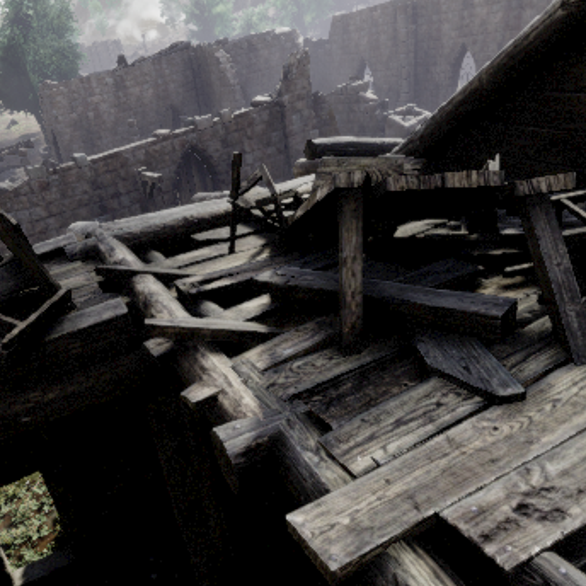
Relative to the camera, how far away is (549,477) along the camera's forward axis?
2.60 m

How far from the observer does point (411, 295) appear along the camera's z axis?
3946mm

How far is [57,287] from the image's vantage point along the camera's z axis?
5.07m

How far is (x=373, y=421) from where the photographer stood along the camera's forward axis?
3101mm

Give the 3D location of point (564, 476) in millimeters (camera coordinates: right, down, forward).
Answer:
(1225, 859, 2604)

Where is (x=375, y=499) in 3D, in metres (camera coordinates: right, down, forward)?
(0.39, 1.00, 2.58)

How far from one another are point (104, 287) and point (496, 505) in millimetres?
4695

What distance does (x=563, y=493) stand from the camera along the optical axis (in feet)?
8.24

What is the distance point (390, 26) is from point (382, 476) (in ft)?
126

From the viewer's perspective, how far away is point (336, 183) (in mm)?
3648

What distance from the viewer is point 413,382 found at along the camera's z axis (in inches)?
136

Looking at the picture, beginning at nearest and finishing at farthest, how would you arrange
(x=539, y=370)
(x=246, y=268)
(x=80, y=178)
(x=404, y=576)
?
(x=404, y=576) → (x=539, y=370) → (x=246, y=268) → (x=80, y=178)

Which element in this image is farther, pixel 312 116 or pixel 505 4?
pixel 505 4

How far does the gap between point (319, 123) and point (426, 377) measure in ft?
66.3

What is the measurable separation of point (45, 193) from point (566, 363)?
17.3 m

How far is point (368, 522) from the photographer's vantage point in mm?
2461

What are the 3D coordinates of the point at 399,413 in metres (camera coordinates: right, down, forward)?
(0.58, 0.70, 3.13)

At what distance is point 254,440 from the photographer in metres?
3.15

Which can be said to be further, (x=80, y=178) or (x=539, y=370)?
(x=80, y=178)

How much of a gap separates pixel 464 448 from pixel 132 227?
5333 mm

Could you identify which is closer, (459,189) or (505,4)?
(459,189)

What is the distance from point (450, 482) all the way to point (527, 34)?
5.19m

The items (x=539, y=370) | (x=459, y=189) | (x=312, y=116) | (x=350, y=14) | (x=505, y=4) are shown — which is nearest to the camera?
(x=539, y=370)
